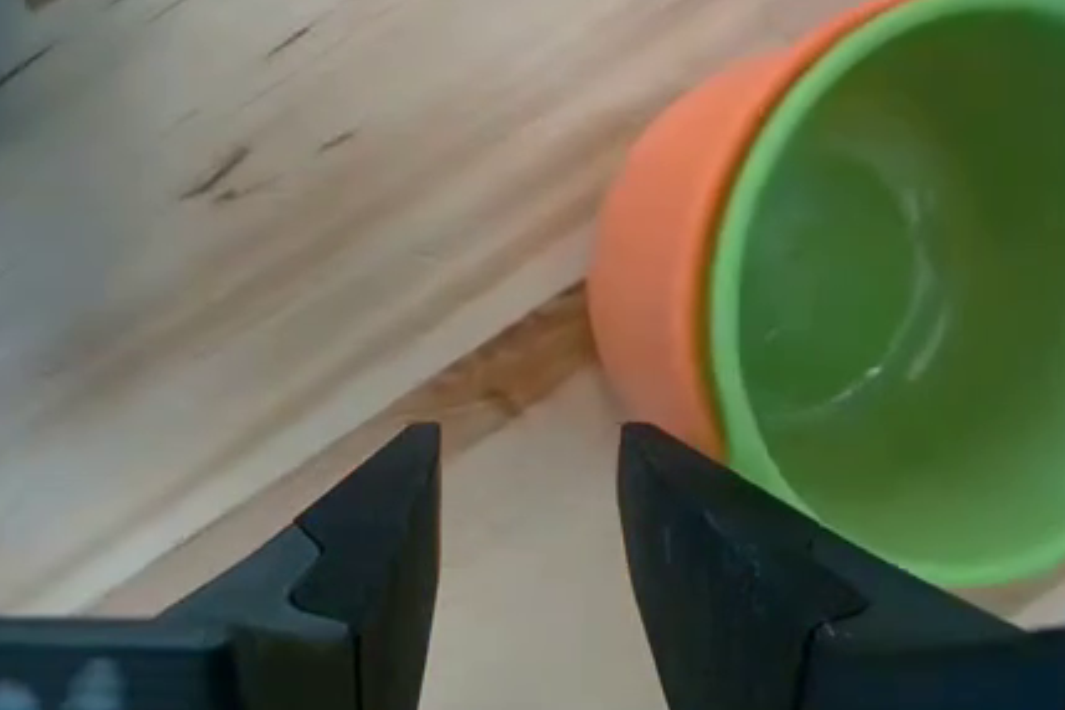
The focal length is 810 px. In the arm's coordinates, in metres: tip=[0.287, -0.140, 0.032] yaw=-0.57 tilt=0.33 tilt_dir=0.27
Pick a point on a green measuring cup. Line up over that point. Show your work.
Green measuring cup: at (989, 242)
Where the gripper would land: (470, 398)
Error right in the image ≈ 0.088 m
Error up in the image ≈ 0.029 m
Image right, in the arm's axes = (cos(yaw), sin(yaw)) = (cos(-0.57), sin(-0.57)) = (0.842, -0.540)
Image up, in the arm's axes = (-sin(yaw), cos(yaw)) = (0.540, 0.842)
Move = error right × image right + error up × image up = 0.088 × (0.842, -0.540) + 0.029 × (0.540, 0.842) = (0.090, -0.023) m
Goal = tip + move = (0.287, -0.140) + (0.090, -0.023) = (0.377, -0.163) m
Distance to move = √(0.090² + (-0.023)²) = 0.093 m
Lined up before moving (within 0.02 m)? 0.093 ≥ 0.02, so no
